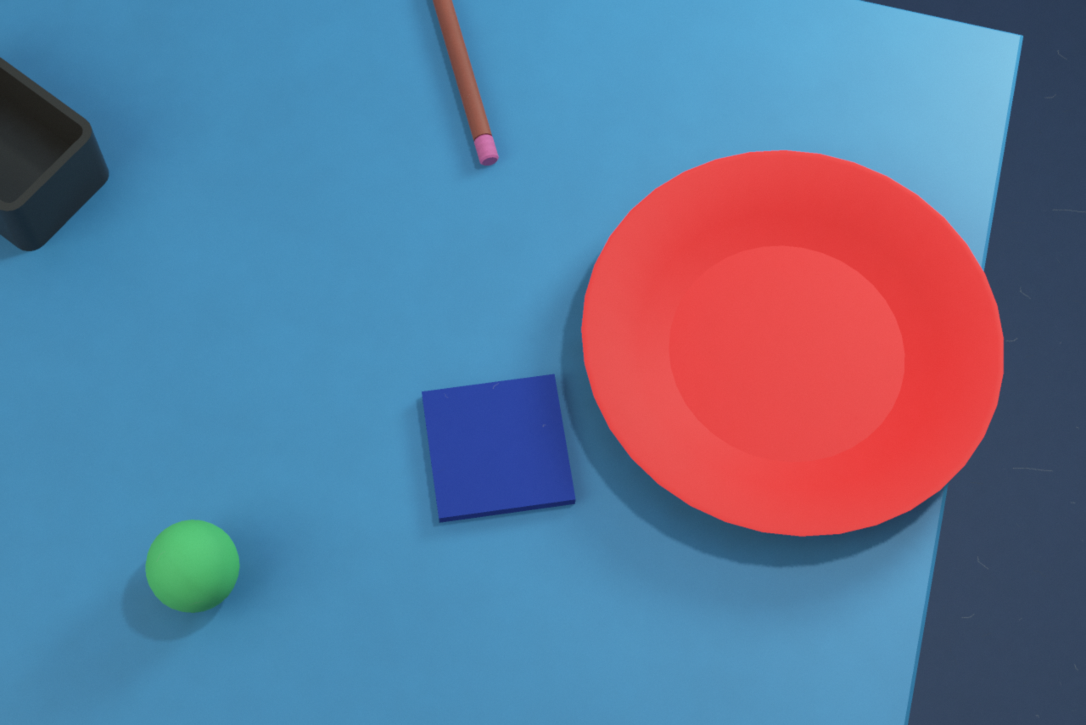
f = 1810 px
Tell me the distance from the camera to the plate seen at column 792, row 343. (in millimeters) 910 mm
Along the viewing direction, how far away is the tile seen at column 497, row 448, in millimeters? 882 mm
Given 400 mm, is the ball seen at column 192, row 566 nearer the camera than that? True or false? false
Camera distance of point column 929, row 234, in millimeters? 918 mm
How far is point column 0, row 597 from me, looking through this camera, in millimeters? 854 mm
